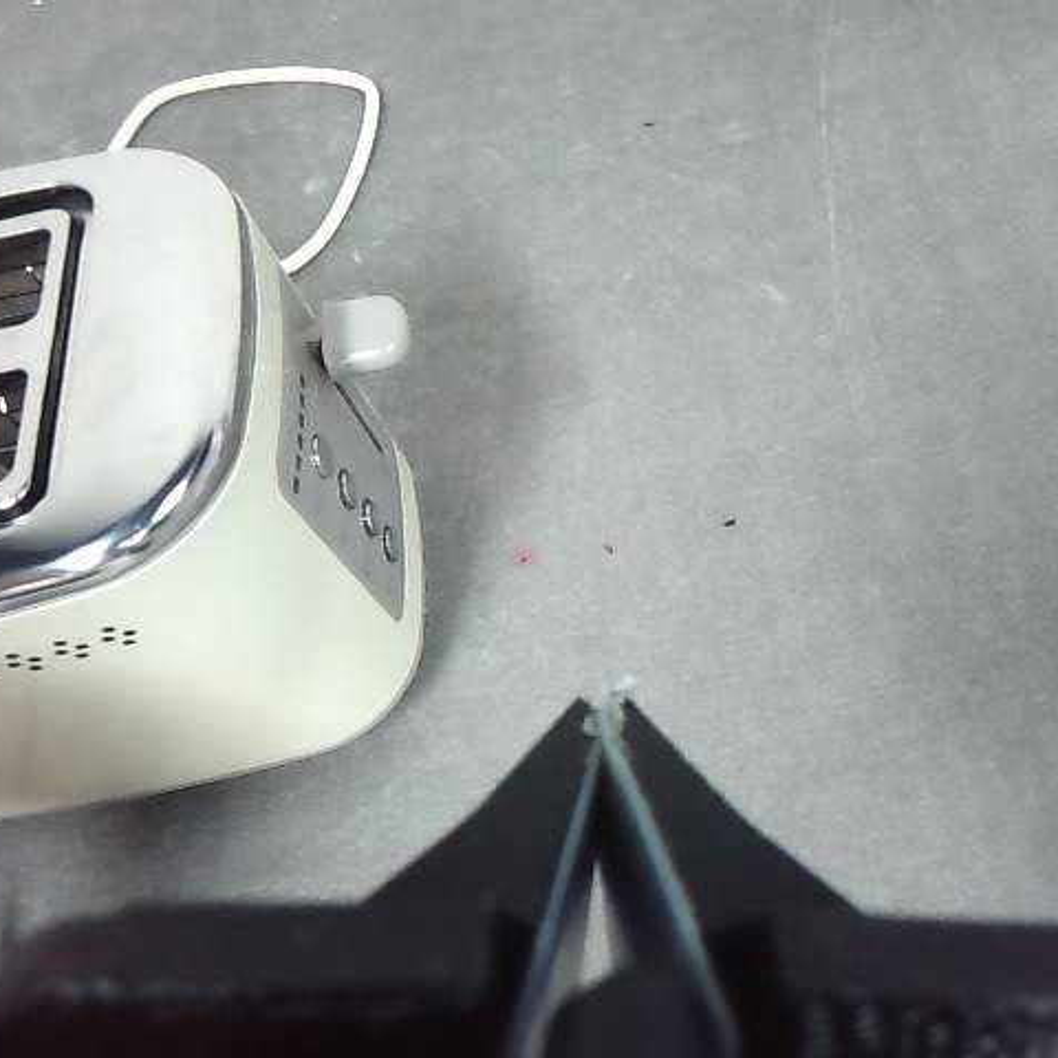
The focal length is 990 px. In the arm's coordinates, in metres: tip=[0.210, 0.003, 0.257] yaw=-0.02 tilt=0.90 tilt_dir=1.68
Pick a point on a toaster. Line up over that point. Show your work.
Toaster: at (164, 554)
Where the gripper would land: (717, 953)
Error right in the picture ≈ -0.125 m
Error up in the picture ≈ 0.073 m
Picture right, in the arm's axes = (cos(yaw), sin(yaw)) = (cos(-0.02), sin(-0.02)) = (1.000, -0.020)
Picture up, in the arm's axes = (-sin(yaw), cos(yaw)) = (0.020, 1.000)
Move = error right · picture right + error up · picture up = -0.125 · (1.000, -0.020) + 0.073 · (0.020, 1.000) = (-0.124, 0.075) m
Goal = tip + move = (0.210, 0.003) + (-0.124, 0.075) = (0.086, 0.078) m
Distance to move = √((-0.124)² + 0.075²) = 0.145 m
Lined up before the move (within 0.02 m)? 0.145 ≥ 0.02, so no
